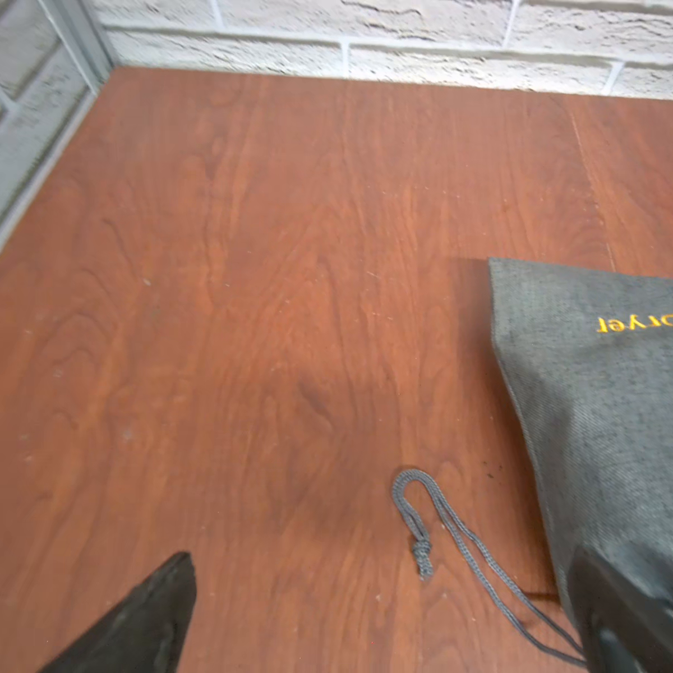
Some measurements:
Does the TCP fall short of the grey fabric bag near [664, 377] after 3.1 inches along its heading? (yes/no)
Yes
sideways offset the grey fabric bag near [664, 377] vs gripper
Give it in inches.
For the grey fabric bag near [664, 377]: 6.1 inches right.
